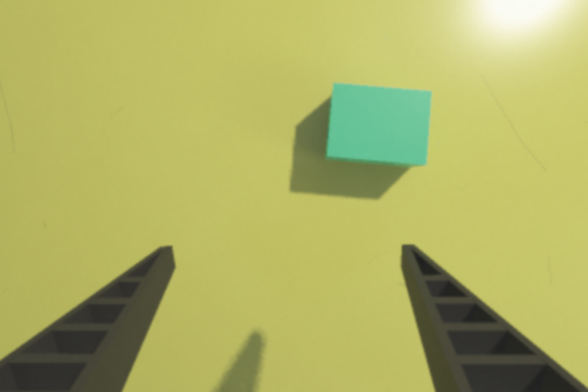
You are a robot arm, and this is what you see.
1. Work out how much the end effector should move sideways and vertically to point at the block at (x=378, y=124).
1) right by 3.8 cm, then down by 2.0 cm
2) right by 3.8 cm, then up by 2.0 cm
3) left by 3.8 cm, then up by 2.0 cm
4) left by 3.8 cm, then down by 2.0 cm
2) right by 3.8 cm, then up by 2.0 cm
2. How much further along its pointing direction must the tool tip go to reach the level of the block at (x=378, y=124)?
1) 11.0 cm
2) 7.3 cm
3) 16.5 cm
2) 7.3 cm
